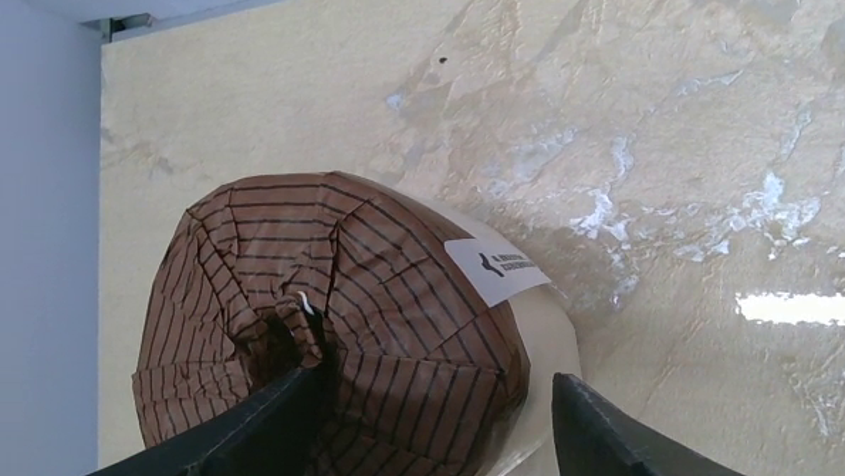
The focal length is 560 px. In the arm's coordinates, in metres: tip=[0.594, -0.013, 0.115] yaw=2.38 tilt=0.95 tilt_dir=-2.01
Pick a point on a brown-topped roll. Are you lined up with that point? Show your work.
Brown-topped roll: at (433, 368)
Going straight down, the gripper lands at: (432, 382)
Gap right in the image ≈ 0.009 m
Gap up in the image ≈ 0.006 m
Image right, in the arm's axes = (cos(yaw), sin(yaw)) = (cos(2.38), sin(2.38)) = (-0.724, 0.690)
Image up, in the arm's axes = (-sin(yaw), cos(yaw)) = (-0.690, -0.724)
Move = gap right × image right + gap up × image up = 0.009 × (-0.724, 0.690) + 0.006 × (-0.690, -0.724) = (-0.011, 0.002) m
New position = tip + move = (0.594, -0.013) + (-0.011, 0.002) = (0.583, -0.011) m
Length of the move = √((-0.011)² + 0.002²) = 0.011 m
Lined up (within 0.02 m)? 0.011 < 0.02, so yes
